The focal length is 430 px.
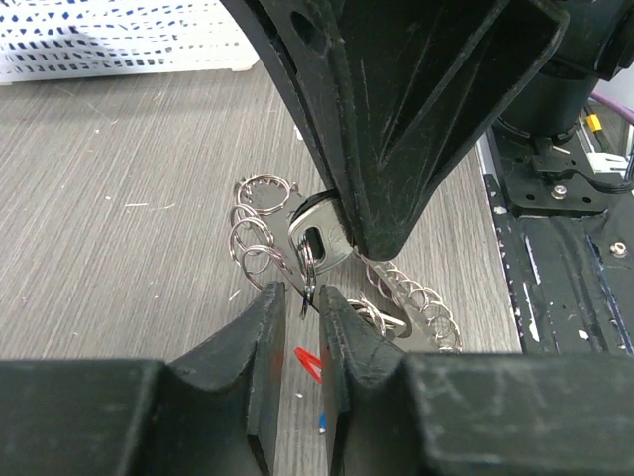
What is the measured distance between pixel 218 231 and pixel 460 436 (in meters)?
0.287

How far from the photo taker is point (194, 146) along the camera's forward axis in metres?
0.361

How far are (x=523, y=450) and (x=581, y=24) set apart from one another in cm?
30.7

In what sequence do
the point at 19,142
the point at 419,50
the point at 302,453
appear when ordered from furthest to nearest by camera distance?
the point at 19,142 → the point at 302,453 → the point at 419,50

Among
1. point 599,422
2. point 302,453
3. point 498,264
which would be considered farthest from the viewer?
point 498,264

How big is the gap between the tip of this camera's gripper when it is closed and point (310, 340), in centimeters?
11.4

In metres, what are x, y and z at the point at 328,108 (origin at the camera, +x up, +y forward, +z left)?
(0.028, 0.093, -0.002)

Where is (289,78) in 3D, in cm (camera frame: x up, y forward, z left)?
(3.8, 10.2, 0.7)

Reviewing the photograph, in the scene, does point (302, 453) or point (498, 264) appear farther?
point (498, 264)

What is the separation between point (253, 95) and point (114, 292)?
0.739 ft

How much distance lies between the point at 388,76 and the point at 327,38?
0.082 ft

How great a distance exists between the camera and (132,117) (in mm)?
385

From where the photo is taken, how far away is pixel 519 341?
0.837 ft

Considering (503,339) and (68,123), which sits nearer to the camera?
(503,339)

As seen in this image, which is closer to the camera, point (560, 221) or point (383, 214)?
point (383, 214)

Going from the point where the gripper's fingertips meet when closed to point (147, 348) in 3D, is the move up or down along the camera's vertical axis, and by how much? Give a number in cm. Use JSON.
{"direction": "down", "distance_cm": 4.7}

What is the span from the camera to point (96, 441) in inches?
1.19

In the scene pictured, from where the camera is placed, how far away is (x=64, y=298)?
0.888 feet

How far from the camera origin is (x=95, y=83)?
1.369 feet

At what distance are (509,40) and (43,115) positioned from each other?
41.7cm

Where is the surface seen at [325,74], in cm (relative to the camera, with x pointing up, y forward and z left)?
(3.2, 8.5, -0.2)

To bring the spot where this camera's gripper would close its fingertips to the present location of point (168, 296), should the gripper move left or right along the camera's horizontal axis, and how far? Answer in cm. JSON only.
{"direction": "left", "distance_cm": 9.0}

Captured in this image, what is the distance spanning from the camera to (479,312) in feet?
0.873

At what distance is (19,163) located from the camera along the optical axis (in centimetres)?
34.8

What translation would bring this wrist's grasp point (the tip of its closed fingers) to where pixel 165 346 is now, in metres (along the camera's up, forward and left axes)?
(-0.046, 0.103, 0.084)

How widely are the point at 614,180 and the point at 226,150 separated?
30.5cm

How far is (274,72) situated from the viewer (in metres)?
0.107
